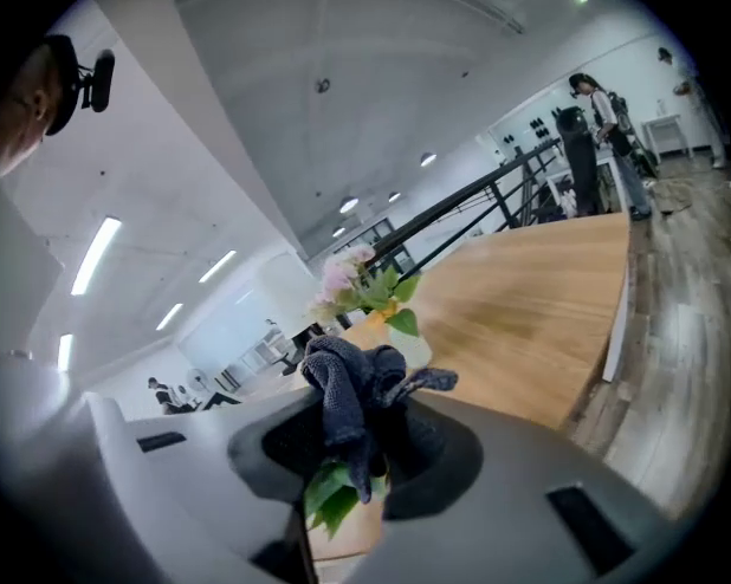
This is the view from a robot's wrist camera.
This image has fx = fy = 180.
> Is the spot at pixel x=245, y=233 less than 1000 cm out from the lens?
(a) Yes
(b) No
(a) Yes
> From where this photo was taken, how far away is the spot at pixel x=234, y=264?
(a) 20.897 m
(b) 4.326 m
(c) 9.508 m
(b) 4.326 m
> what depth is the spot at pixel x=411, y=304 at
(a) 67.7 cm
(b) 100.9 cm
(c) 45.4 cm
(a) 67.7 cm
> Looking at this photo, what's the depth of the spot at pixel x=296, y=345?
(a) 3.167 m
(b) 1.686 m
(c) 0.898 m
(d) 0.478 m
(b) 1.686 m
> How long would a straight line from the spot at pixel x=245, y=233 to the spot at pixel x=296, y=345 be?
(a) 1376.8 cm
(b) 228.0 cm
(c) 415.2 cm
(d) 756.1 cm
(c) 415.2 cm
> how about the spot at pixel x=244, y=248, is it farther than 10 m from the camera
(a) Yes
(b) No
(b) No
